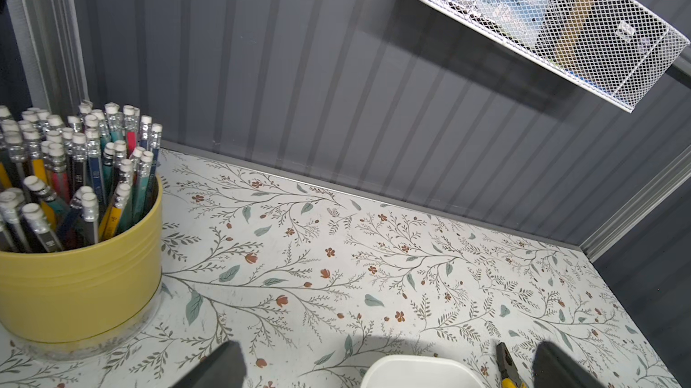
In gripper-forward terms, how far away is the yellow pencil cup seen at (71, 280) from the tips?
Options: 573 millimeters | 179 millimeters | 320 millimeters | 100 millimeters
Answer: 100 millimeters
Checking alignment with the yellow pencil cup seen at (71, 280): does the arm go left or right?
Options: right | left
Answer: left
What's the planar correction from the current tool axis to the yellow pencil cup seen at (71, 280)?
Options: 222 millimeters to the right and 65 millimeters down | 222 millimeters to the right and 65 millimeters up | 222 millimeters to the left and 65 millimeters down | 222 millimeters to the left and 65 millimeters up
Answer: 222 millimeters to the left and 65 millimeters down
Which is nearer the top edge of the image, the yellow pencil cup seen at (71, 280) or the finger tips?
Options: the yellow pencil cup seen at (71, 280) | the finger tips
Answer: the yellow pencil cup seen at (71, 280)
